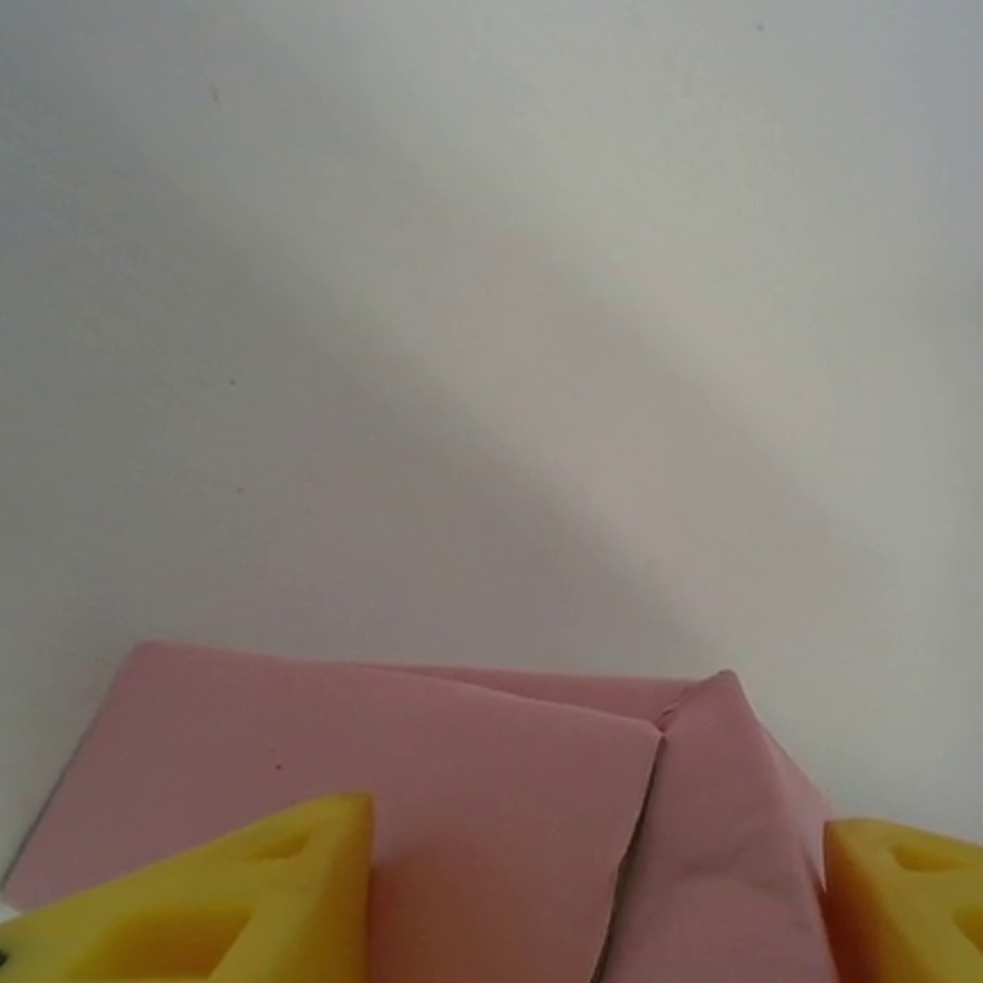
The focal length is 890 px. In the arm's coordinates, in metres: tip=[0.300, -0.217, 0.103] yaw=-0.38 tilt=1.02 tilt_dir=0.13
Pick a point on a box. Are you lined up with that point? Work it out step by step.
Box: pixel (450, 816)
Going straight down, the gripper lands at: (618, 850)
Offset right in the image ≈ -0.007 m
Offset up in the image ≈ 0.001 m
Image right, in the arm's axes = (cos(yaw), sin(yaw)) = (cos(-0.38), sin(-0.38)) = (0.929, -0.371)
Image up, in the arm's axes = (-sin(yaw), cos(yaw)) = (0.371, 0.929)
Move = offset right × image right + offset up × image up = -0.007 × (0.929, -0.371) + 0.001 × (0.371, 0.929) = (-0.006, 0.004) m
New position = tip + move = (0.300, -0.217) + (-0.006, 0.004) = (0.294, -0.213) m
Distance to move = √((-0.006)² + 0.004²) = 0.007 m
Lined up (within 0.02 m)? 0.007 < 0.02, so yes
